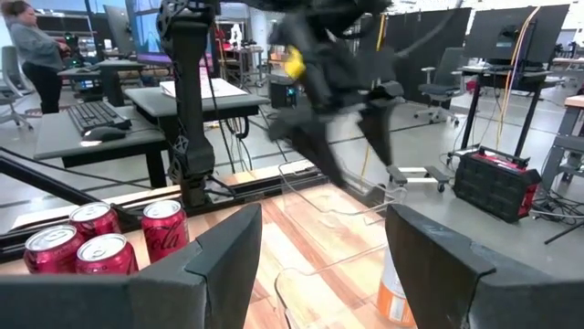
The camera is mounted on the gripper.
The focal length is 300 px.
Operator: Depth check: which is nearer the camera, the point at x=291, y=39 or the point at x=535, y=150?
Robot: The point at x=291, y=39
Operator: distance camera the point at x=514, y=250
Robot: 6.1 ft
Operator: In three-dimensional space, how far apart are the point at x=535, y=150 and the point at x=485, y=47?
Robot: 4.3 ft
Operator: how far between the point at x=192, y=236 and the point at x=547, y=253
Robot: 7.3 ft
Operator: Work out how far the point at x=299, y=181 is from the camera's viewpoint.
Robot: 2.6 ft
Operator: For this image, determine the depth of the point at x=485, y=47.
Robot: 8.2 ft
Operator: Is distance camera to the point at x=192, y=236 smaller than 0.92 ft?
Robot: No
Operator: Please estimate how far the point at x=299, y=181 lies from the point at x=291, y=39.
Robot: 1.6 ft
